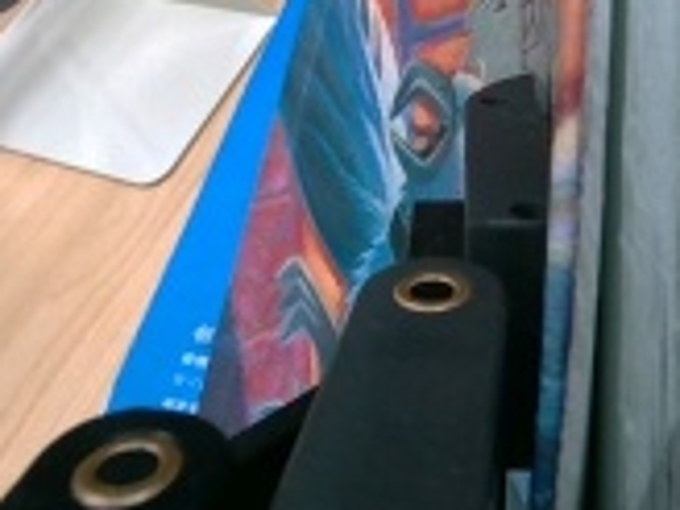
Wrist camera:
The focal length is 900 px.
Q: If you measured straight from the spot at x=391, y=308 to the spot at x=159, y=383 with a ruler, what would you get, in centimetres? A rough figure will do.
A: ~18 centimetres
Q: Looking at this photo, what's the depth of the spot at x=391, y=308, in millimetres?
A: ~75 millimetres
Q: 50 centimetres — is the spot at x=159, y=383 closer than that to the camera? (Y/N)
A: Y
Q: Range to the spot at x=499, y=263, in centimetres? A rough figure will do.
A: ~8 centimetres
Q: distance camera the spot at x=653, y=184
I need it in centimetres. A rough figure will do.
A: ~7 centimetres
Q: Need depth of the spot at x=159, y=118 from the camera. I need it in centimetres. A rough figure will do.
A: ~35 centimetres
